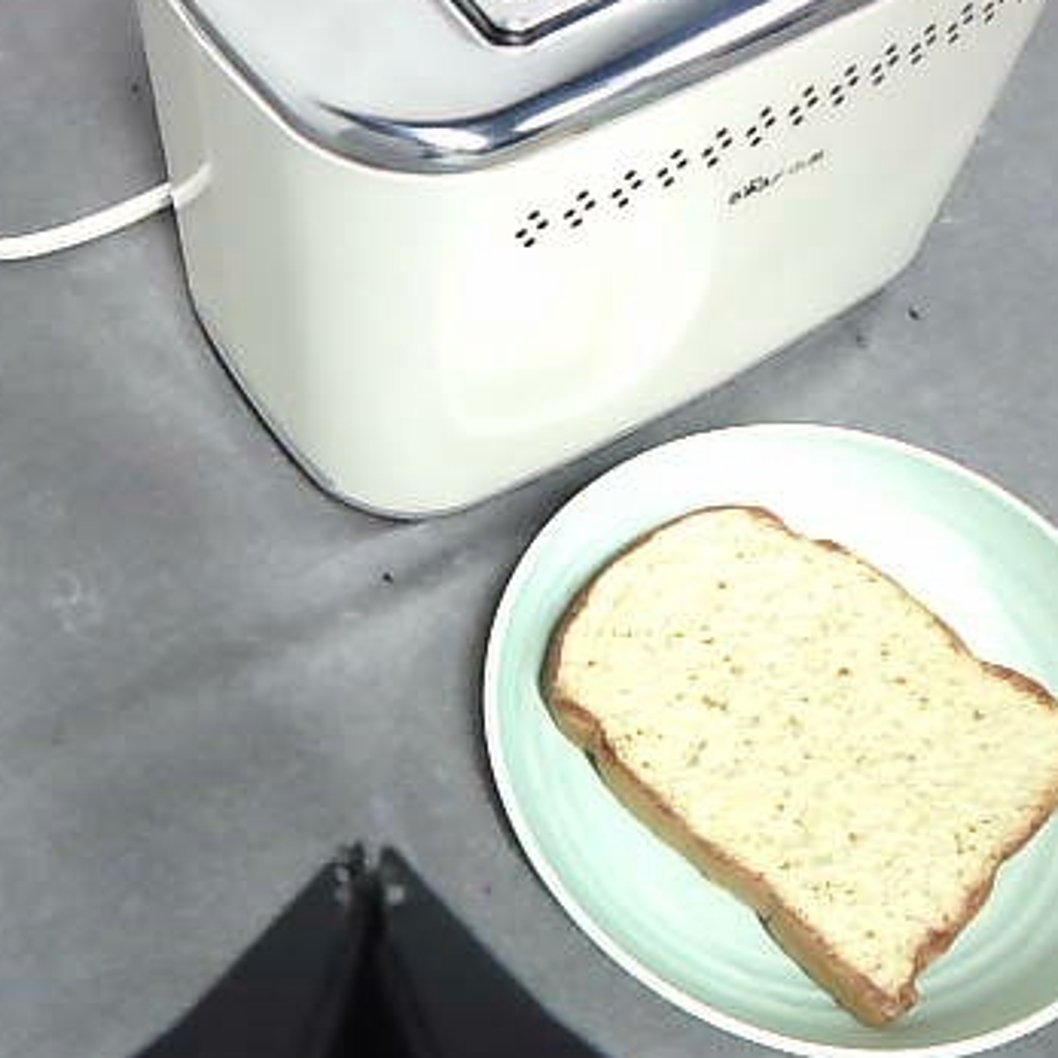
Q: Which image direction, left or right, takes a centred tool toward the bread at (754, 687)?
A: Right
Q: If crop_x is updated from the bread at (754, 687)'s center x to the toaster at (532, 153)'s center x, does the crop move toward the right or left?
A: Left
